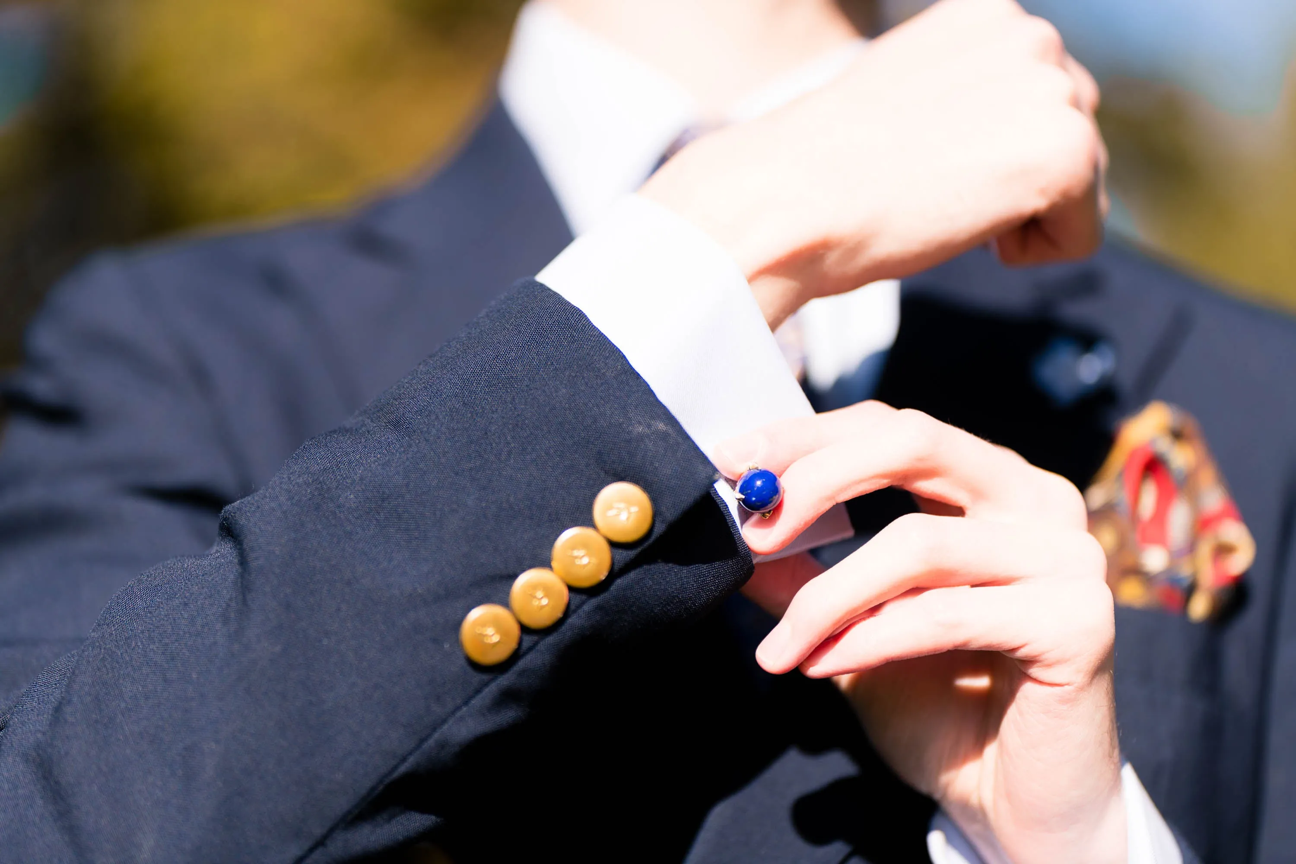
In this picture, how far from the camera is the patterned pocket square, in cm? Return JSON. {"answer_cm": 45.5}
